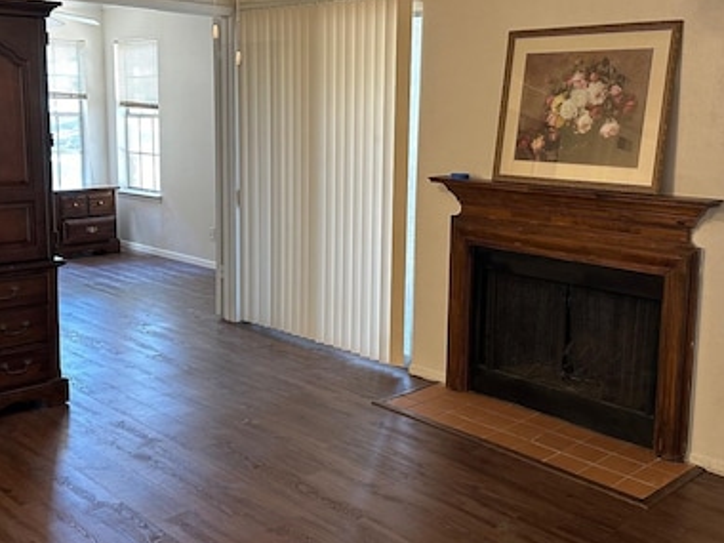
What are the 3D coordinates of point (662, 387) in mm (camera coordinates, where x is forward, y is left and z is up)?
(3739, -1347, -520)

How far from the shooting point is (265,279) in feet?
19.0

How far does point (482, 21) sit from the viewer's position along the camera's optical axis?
4306mm

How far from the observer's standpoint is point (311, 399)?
4.51 meters

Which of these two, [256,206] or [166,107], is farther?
[166,107]

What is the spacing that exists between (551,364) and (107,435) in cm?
221

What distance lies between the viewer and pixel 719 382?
363cm

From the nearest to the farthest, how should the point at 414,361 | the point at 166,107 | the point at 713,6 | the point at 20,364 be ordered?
the point at 713,6 → the point at 20,364 → the point at 414,361 → the point at 166,107

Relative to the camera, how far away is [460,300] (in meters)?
4.56

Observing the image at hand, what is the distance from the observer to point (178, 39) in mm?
7873

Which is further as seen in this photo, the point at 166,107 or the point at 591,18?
the point at 166,107

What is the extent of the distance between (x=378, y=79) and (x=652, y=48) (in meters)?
1.68

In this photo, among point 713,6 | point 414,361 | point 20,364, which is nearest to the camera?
point 713,6

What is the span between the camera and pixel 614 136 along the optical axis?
3.77 metres

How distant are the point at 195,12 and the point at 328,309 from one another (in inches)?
86.7

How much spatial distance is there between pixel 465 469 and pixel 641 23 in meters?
2.14

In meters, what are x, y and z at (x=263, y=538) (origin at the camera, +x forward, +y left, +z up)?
(3.04, 0.36, -0.97)

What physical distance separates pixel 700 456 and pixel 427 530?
139cm

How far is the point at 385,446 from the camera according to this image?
3884 millimetres

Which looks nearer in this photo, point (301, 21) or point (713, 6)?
point (713, 6)

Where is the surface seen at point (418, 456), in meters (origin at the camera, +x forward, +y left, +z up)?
(3.79, -0.25, -0.83)

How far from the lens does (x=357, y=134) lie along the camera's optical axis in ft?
16.4

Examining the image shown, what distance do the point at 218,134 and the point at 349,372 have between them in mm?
2050
